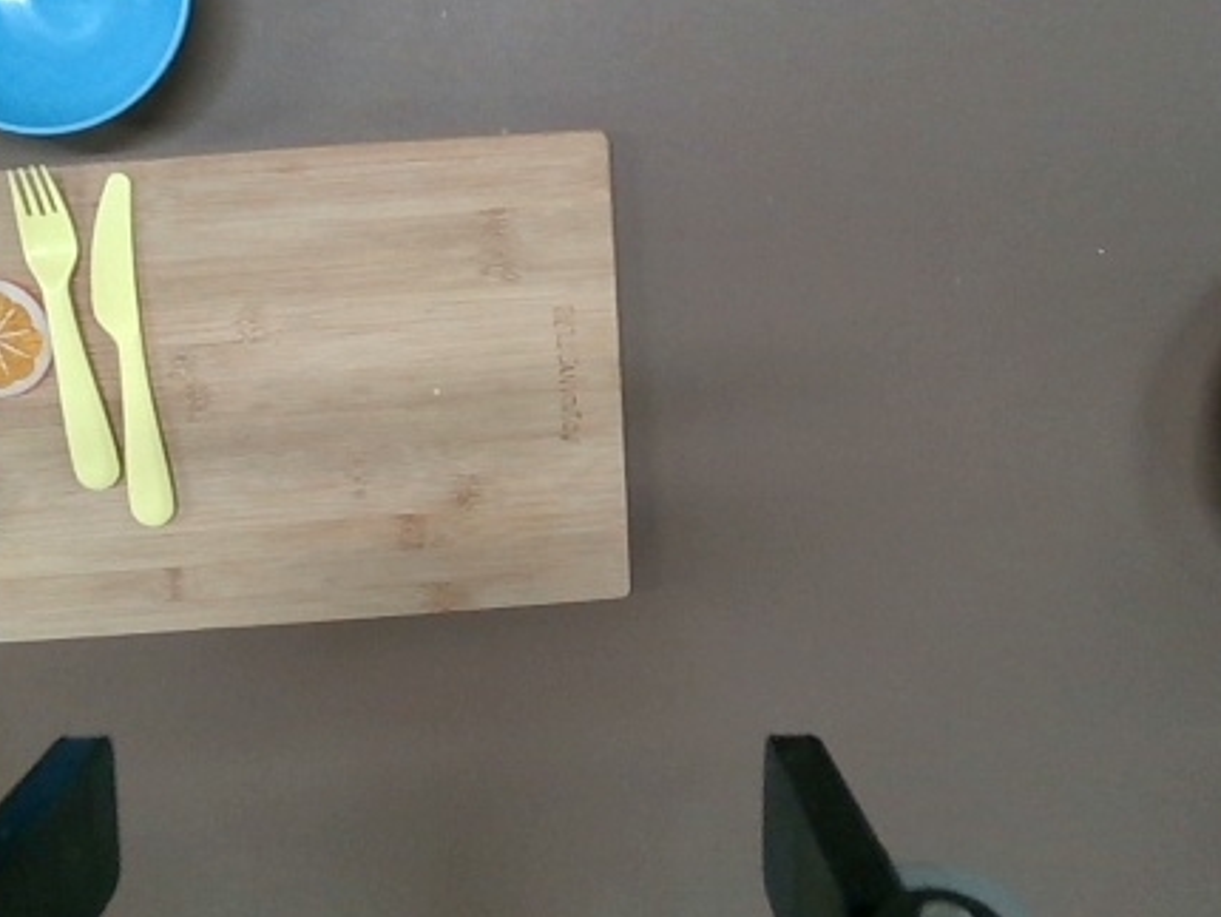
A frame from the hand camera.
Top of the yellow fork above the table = 20 mm.
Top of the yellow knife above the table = 18 mm.
